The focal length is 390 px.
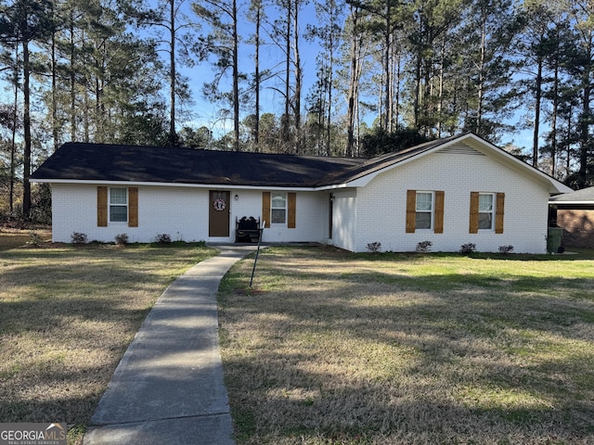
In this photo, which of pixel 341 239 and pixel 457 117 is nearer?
pixel 341 239

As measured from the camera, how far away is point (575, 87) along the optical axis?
86.2 ft

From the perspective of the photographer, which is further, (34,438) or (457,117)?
(457,117)

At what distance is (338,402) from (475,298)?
4752mm

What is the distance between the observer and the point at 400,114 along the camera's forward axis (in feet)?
124

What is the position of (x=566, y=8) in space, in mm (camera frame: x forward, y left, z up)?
(26531, -18353, 14562)

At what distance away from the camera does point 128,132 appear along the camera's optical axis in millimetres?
26078

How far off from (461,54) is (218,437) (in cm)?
3122

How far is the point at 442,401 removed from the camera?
10.7 ft

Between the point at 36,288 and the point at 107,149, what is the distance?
1123 centimetres

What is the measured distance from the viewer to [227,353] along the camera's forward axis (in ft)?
13.8

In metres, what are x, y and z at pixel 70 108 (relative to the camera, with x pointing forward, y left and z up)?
(26.80, 15.60, 7.82)

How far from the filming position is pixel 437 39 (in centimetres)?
2781

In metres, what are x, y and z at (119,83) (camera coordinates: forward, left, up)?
(28.22, 12.87, 10.05)

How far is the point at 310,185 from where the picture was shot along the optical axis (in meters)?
15.2

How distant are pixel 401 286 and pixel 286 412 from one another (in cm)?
529

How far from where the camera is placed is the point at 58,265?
948 cm

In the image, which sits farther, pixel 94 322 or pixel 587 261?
pixel 587 261

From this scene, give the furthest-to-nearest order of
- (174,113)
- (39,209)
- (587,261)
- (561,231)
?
(174,113) → (39,209) → (561,231) → (587,261)

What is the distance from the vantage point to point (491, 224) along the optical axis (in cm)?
1439

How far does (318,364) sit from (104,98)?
94.3ft

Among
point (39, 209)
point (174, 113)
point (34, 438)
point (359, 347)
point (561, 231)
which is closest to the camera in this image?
point (34, 438)

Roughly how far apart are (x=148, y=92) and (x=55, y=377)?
95.5 ft
